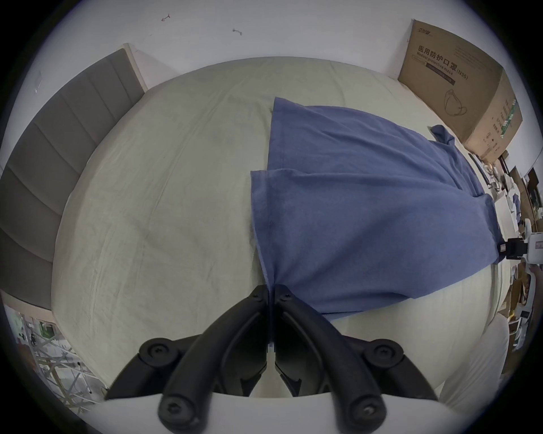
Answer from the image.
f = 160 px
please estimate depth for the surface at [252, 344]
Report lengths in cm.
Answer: 6.5 centimeters
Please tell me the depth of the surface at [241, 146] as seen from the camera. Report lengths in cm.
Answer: 21.7 centimeters
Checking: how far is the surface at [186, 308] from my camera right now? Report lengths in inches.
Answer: 5.3 inches
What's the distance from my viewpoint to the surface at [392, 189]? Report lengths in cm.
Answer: 16.8 centimeters
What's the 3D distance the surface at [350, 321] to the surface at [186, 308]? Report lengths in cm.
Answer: 16.8 centimeters
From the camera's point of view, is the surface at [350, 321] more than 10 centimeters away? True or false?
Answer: true
